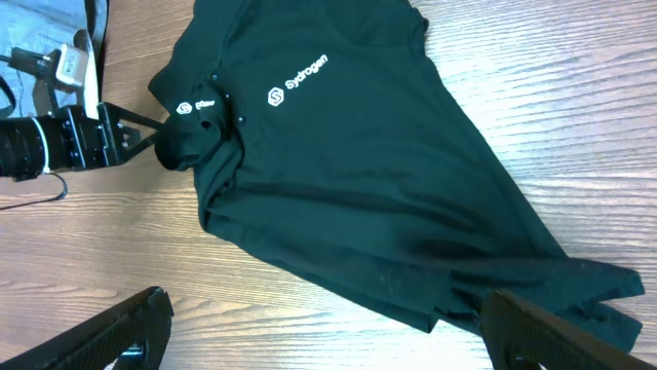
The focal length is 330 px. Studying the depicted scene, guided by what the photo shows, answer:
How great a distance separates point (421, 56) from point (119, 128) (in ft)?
1.115

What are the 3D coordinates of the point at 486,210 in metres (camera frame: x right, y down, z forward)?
(0.174, 0.029, 0.359)

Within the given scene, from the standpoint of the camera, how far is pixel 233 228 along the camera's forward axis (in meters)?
0.445

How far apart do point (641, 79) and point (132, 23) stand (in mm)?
660

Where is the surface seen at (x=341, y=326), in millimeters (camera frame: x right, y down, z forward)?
(20, 179, 417)

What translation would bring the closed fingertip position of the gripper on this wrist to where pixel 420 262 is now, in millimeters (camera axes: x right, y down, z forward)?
(106, 53, 277)

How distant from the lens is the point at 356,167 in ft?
1.328

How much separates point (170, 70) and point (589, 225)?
21.87 inches

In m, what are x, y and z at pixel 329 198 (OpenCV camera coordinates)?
(0.004, 0.019, 0.414)

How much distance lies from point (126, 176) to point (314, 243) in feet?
1.109

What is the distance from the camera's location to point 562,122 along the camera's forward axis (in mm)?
337

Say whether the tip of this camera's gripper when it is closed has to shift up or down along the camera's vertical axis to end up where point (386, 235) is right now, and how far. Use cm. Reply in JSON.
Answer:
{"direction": "down", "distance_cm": 2.6}

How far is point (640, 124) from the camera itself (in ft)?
1.037

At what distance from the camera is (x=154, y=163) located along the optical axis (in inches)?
20.16

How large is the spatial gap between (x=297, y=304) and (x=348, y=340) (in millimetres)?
79

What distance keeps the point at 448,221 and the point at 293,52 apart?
0.280 m

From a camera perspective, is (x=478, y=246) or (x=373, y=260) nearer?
(x=478, y=246)

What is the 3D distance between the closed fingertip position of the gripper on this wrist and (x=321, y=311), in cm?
35.5

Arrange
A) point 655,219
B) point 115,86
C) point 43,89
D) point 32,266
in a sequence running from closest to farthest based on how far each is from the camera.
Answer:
point 655,219 → point 43,89 → point 115,86 → point 32,266

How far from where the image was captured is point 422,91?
0.379 metres

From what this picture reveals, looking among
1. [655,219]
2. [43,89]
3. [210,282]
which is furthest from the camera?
[210,282]

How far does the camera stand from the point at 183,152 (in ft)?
1.480

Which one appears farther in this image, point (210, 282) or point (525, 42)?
point (210, 282)

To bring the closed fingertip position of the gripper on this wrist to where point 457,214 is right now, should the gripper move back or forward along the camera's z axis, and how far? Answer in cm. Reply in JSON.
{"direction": "forward", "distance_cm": 27.4}

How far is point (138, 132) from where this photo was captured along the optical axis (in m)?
0.445

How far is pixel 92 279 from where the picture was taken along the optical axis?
1.837 ft

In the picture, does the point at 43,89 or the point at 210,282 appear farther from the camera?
the point at 210,282
